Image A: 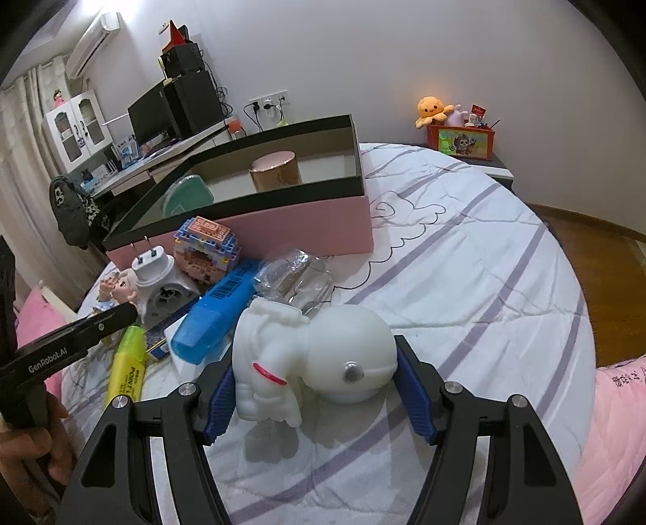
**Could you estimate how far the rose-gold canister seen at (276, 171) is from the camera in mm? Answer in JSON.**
{"estimate_mm": 195}

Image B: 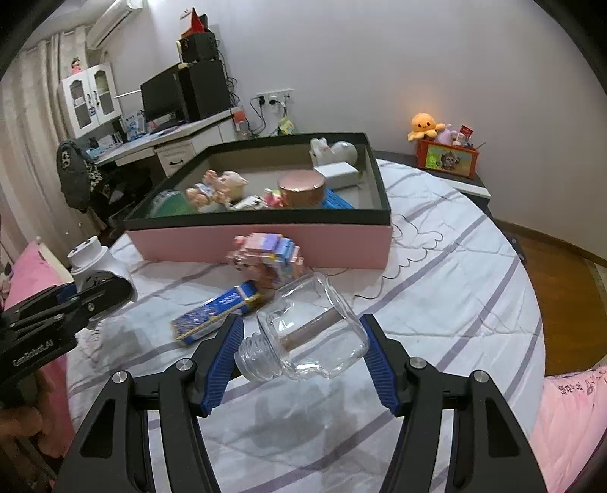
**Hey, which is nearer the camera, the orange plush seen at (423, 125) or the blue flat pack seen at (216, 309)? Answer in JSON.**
{"estimate": "blue flat pack"}

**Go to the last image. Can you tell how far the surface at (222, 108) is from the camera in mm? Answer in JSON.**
{"estimate_mm": 1160}

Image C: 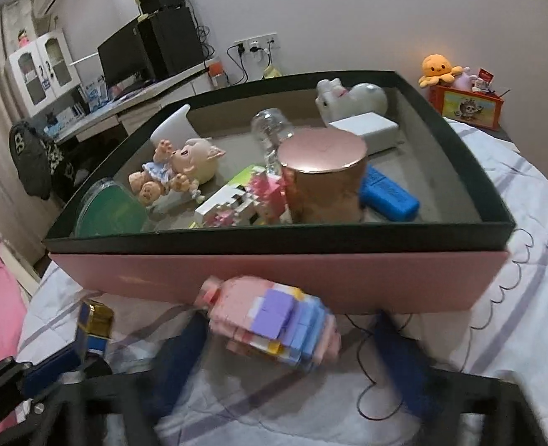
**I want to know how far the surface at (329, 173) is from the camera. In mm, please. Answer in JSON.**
{"estimate_mm": 110}

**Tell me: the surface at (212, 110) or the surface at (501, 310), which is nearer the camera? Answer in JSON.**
{"estimate": "surface at (501, 310)"}

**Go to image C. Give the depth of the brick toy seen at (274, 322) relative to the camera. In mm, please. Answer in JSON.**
{"estimate_mm": 75}

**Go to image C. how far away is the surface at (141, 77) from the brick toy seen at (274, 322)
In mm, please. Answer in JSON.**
{"estimate_mm": 1816}

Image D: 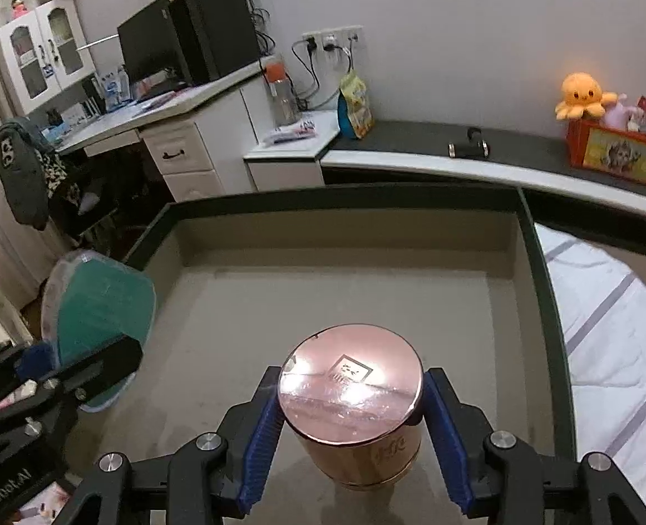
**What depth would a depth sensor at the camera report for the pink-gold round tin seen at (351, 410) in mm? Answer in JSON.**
{"estimate_mm": 88}

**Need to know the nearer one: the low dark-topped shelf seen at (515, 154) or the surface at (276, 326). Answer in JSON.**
{"estimate": "surface at (276, 326)"}

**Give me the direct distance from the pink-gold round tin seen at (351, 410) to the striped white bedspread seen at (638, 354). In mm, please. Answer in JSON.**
{"estimate_mm": 192}

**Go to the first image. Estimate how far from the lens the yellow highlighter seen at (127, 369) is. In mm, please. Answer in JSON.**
{"estimate_mm": 126}

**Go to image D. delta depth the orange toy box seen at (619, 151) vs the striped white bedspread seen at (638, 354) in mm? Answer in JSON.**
{"estimate_mm": 551}

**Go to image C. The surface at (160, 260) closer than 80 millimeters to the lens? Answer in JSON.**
{"estimate": false}

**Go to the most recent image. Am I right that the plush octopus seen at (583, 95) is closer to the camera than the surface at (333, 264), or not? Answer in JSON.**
{"estimate": false}

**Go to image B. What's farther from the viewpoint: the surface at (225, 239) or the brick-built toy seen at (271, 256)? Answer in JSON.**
{"estimate": "surface at (225, 239)"}

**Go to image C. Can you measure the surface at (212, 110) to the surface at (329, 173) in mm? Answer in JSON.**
{"estimate_mm": 234}

